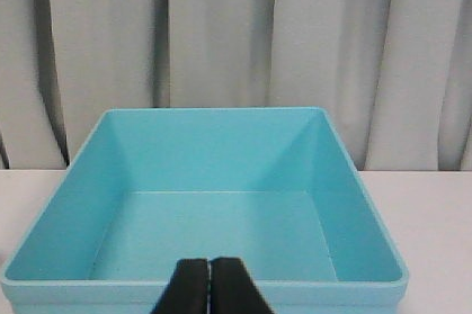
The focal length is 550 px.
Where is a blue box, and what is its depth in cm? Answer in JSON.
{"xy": [163, 186], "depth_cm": 62.0}
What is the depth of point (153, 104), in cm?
64.6
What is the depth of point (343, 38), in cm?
58.9
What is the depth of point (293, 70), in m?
0.60
